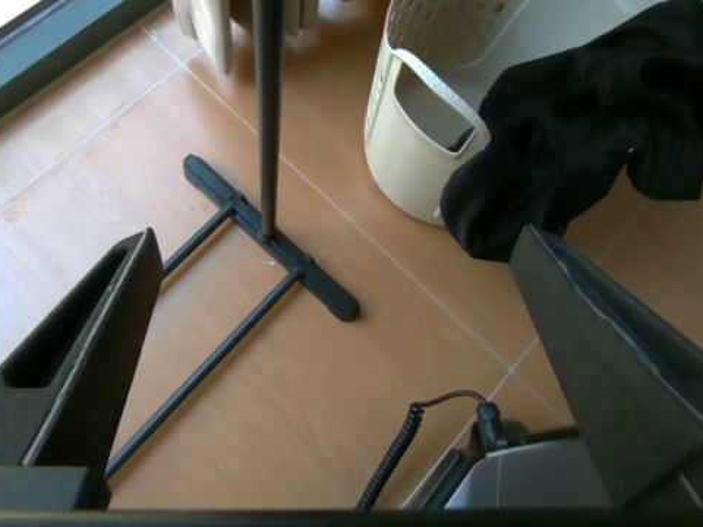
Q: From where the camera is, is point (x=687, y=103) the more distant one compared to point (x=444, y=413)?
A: no
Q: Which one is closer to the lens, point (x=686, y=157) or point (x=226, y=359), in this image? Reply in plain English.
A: Of point (x=686, y=157) and point (x=226, y=359), nearest the camera position is point (x=686, y=157).
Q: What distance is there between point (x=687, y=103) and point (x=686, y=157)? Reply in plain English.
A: Straight-line distance, point (x=687, y=103) to point (x=686, y=157): 7cm.
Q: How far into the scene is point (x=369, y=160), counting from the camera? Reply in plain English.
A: The depth at point (x=369, y=160) is 88cm.
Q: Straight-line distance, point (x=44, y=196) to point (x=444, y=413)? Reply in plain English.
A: The distance separating point (x=44, y=196) and point (x=444, y=413) is roughly 81cm.
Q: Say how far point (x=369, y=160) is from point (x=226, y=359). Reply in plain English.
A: As the crow flies, point (x=369, y=160) to point (x=226, y=359) is 44cm.
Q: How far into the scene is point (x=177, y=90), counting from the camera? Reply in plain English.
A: Looking through the camera, point (x=177, y=90) is about 91cm away.
